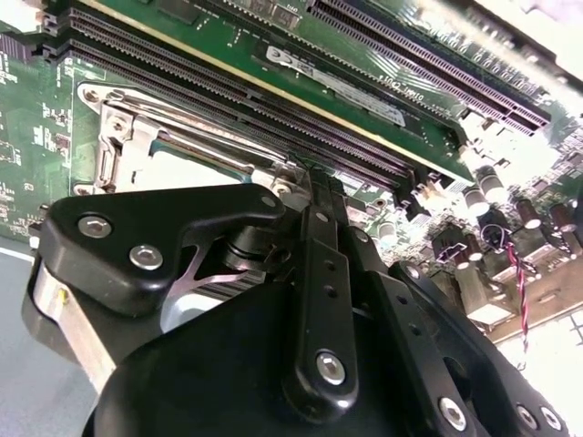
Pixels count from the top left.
Query: If you measured straight from the cpu at (186, 153) to the green memory stick at (337, 83) with a ruler, what would you get?
Result: 69 mm
Query: What's the distance from my viewpoint to the point at (134, 309)?
Result: 70 mm
Query: Who's closer to the camera, the cpu at (186, 153) or the point at (39, 182)?
Result: The cpu at (186, 153)
